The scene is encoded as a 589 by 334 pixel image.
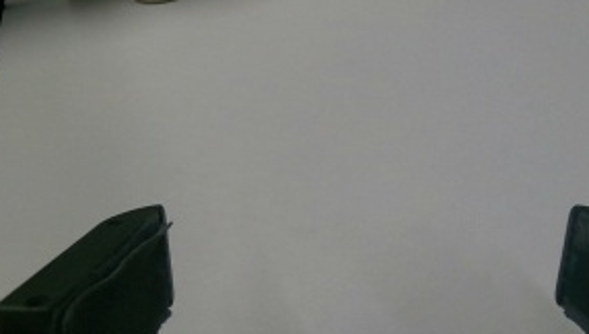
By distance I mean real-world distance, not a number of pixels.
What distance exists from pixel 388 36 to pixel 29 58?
26.3cm

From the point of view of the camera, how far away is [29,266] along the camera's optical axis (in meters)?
0.189

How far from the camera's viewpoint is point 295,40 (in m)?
0.323

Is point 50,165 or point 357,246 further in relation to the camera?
point 50,165

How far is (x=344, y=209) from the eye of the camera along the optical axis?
0.189 meters

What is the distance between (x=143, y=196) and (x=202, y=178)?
0.094 feet

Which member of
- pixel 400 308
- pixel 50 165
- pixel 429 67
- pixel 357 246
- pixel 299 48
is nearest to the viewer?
pixel 400 308

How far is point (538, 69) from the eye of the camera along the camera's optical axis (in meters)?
0.254

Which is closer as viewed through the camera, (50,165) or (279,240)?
(279,240)

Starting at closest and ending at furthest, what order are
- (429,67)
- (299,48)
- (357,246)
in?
(357,246), (429,67), (299,48)

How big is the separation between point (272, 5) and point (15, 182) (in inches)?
9.22

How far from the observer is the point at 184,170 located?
0.225m

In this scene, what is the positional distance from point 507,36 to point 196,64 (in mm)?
208

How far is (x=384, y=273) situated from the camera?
0.529 feet

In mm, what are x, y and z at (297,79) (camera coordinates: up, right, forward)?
(53, 3, 279)

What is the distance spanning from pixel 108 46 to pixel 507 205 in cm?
30.5

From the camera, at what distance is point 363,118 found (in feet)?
0.780

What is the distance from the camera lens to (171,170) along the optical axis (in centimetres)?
22.7

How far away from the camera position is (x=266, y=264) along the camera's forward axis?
0.172 metres

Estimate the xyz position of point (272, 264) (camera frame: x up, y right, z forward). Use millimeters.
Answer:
(-38, -8, 171)

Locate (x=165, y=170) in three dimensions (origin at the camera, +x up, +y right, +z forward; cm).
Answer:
(-0.2, -6.3, 22.8)

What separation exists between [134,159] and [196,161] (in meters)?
0.034

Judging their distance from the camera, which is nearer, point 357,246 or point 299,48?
point 357,246
